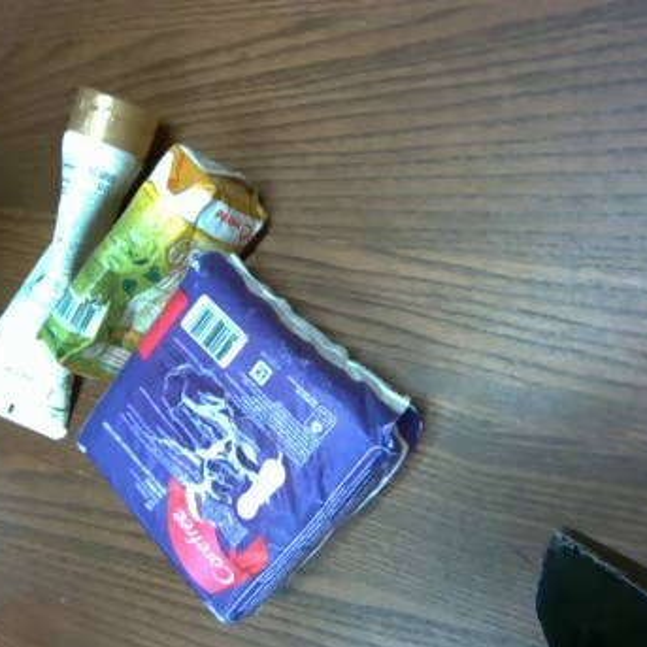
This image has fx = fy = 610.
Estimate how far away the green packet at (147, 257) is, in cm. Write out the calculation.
True size ≈ 13.2 cm
Opposite edges: (53, 352), (233, 172)
Size in the image = √((233 − 53)² + (352 − 172)²) = 255 px
Distance from the camera = focal length × true size ÷ size in the image = 610 × 13.2 ÷ 255 = 31.6 cm
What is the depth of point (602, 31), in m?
0.264
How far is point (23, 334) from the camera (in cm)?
36.1
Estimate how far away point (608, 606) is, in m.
0.077
